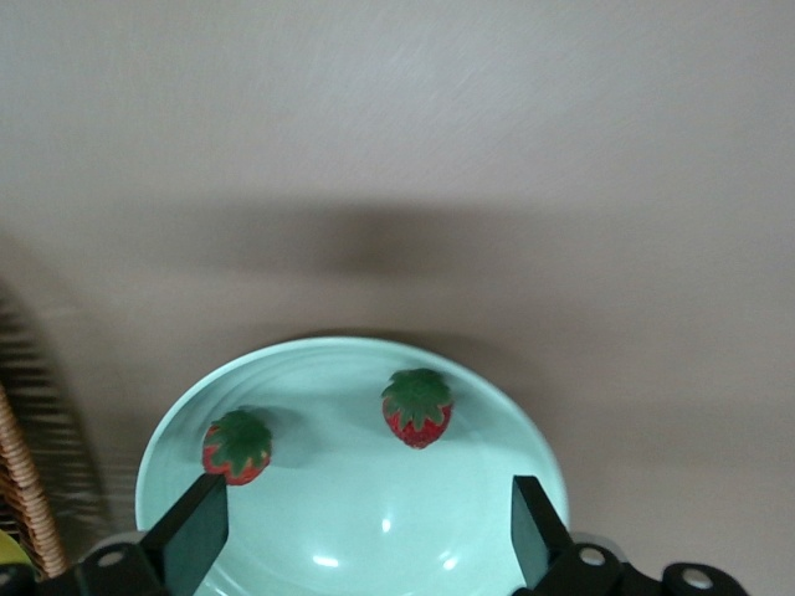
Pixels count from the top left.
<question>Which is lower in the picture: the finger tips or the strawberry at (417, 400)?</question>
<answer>The finger tips are lower in the picture.</answer>
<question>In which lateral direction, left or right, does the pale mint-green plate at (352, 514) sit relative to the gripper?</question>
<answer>left</answer>
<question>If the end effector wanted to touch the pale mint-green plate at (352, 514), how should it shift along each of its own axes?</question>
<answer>Move the gripper 1.5 cm left, 5.3 cm down and 7.7 cm forward.</answer>
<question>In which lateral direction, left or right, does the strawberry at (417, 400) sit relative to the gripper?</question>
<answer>right</answer>
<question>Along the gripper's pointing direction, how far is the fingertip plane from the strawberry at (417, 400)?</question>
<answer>Estimated 4.3 cm.</answer>
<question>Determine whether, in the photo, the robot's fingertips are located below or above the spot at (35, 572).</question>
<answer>The robot's fingertips appear above the spot at (35, 572) in the photo.</answer>
